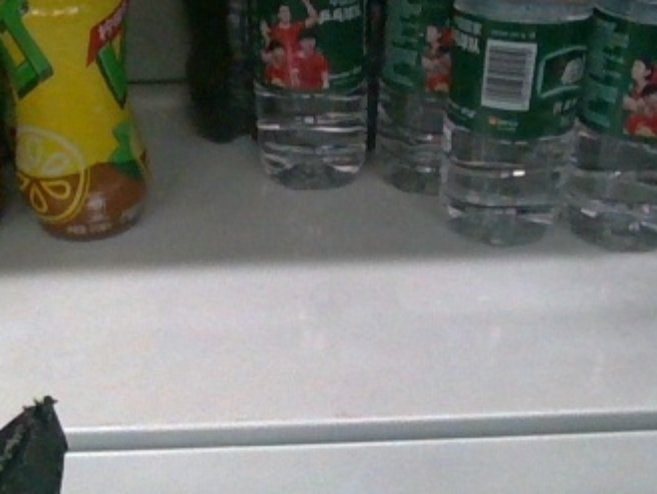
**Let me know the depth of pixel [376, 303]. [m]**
0.371 meters

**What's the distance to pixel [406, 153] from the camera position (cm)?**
45.8 centimeters

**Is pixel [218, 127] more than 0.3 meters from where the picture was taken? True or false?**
true

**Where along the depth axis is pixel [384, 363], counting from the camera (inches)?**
13.1 inches

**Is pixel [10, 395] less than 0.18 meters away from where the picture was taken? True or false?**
false

